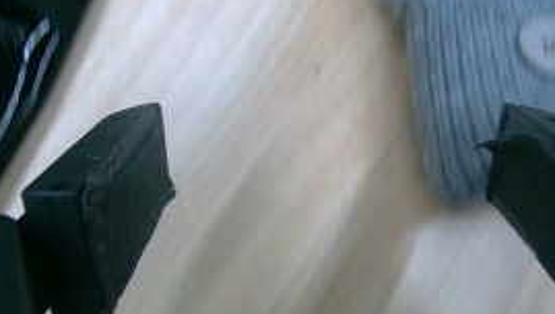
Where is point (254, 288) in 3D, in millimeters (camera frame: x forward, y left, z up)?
(123, 6, -35)

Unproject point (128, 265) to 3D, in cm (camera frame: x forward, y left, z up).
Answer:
(8.6, 2.8, -2.0)

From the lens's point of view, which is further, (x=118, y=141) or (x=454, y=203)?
(x=454, y=203)

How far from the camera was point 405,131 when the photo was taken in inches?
5.42

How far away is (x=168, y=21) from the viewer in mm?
145

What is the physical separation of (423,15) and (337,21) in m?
0.029

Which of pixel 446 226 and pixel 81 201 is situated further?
pixel 446 226

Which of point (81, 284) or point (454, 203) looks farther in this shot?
point (454, 203)

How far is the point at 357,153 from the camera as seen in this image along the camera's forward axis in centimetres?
13.5

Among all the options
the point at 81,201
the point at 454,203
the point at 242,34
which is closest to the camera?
the point at 81,201

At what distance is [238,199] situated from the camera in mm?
129

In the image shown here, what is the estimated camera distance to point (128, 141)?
0.088m

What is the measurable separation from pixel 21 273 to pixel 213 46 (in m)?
0.097

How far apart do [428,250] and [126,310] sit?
0.084 meters

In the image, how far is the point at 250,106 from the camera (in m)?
0.138

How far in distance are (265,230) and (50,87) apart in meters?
0.076

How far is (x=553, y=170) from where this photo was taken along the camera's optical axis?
0.252 ft

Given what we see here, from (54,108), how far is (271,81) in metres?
0.065

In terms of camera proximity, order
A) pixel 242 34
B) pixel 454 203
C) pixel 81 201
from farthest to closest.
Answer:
pixel 242 34 > pixel 454 203 > pixel 81 201

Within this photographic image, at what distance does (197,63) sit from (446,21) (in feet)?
0.253

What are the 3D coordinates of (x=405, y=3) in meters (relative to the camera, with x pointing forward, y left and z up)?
(0.140, -0.041, 0.049)

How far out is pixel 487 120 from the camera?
0.117 meters

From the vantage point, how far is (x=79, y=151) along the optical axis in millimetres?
83
